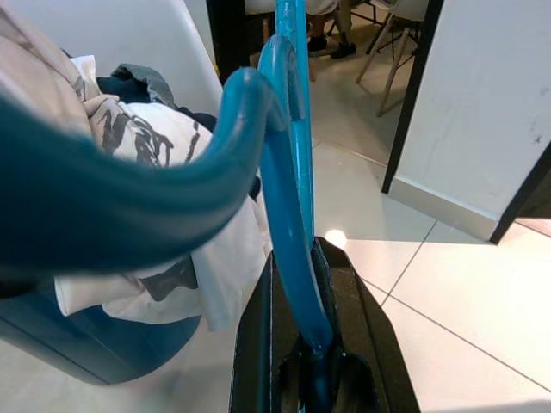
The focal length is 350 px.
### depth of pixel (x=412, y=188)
1068 mm

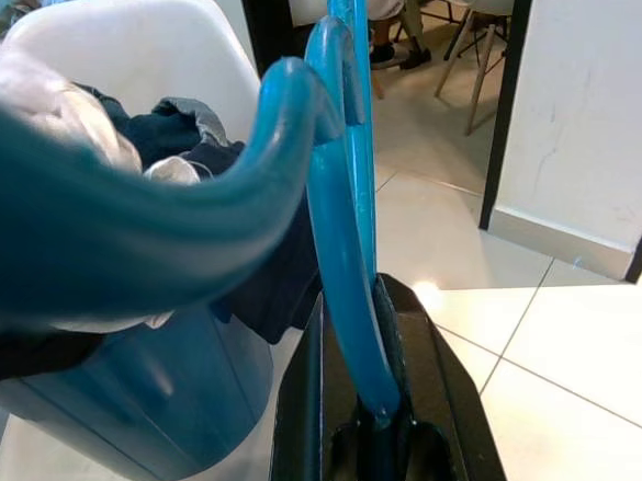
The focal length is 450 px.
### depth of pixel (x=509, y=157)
997 mm

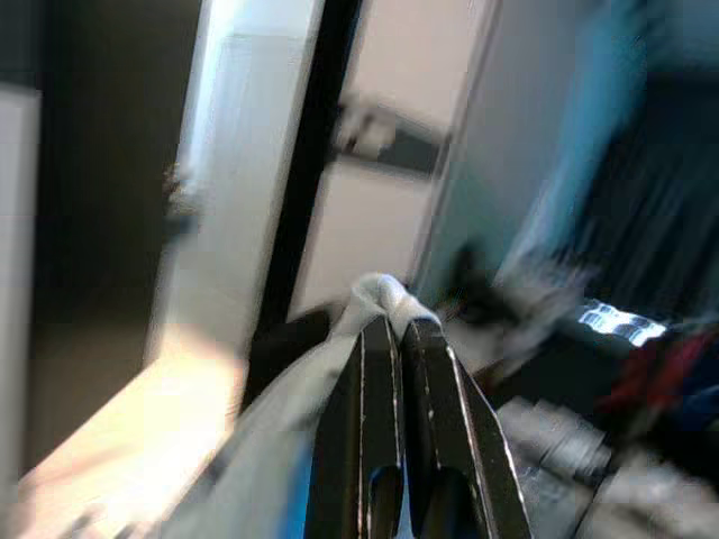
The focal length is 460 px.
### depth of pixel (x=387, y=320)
99 mm

